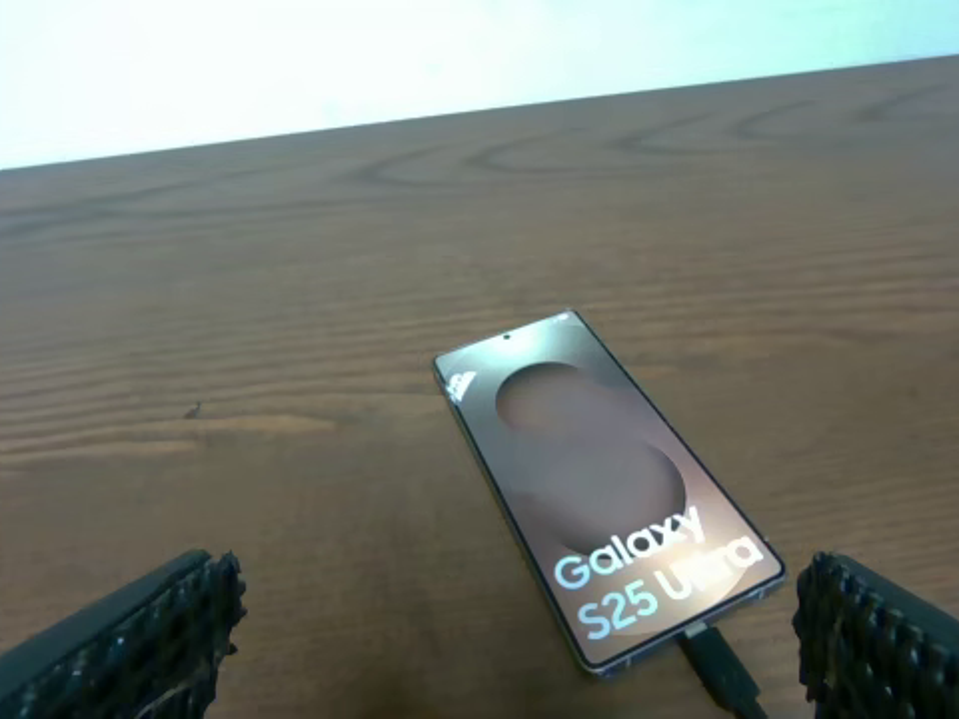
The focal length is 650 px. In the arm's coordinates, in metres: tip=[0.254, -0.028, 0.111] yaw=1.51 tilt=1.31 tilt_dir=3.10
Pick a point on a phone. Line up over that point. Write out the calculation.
Phone: at (648, 552)
Going straight down, the gripper lands: below the image
Offset right in the image ≈ 0.039 m
Offset up in the image ≈ 0.078 m
Image right, in the arm's axes = (cos(yaw), sin(yaw)) = (cos(1.51), sin(1.51)) = (0.061, 0.998)
Image up, in the arm's axes = (-sin(yaw), cos(yaw)) = (-0.998, 0.061)
Move = offset right × image right + offset up × image up = 0.039 × (0.061, 0.998) + 0.078 × (-0.998, 0.061) = (-0.075, 0.044) m
New position = tip + move = (0.254, -0.028) + (-0.075, 0.044) = (0.179, 0.016) m
Distance to move = √((-0.075)² + 0.044²) = 0.087 m
Lined up before the move (within 0.02 m)? 0.087 ≥ 0.02, so no
